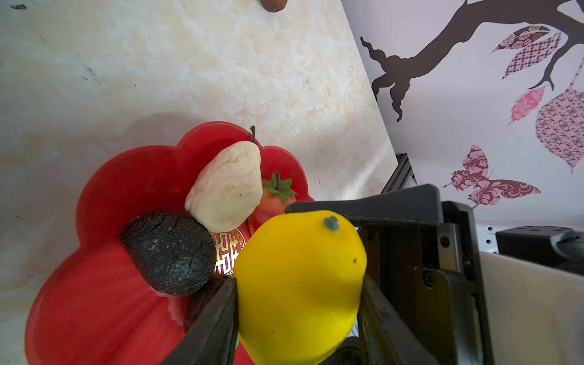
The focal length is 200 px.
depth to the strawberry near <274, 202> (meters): 0.229
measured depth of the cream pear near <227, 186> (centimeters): 18.3
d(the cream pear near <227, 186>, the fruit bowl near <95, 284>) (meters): 0.111
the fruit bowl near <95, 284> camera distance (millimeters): 145
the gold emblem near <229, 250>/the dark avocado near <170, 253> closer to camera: dark avocado
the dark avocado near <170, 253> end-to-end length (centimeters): 7.6
